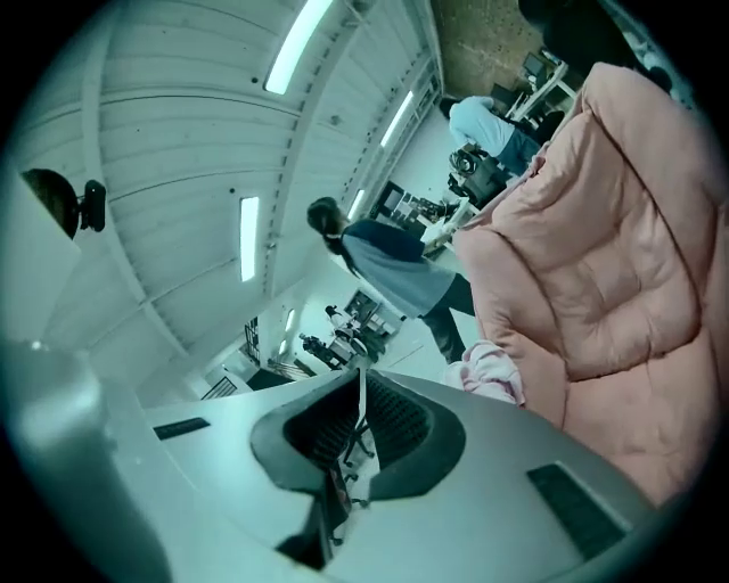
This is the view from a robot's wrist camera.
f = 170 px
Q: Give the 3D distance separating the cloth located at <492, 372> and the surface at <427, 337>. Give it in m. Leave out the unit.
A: 2.3
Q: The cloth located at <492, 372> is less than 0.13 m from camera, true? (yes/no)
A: no
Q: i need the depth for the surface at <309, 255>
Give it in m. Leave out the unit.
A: 4.2
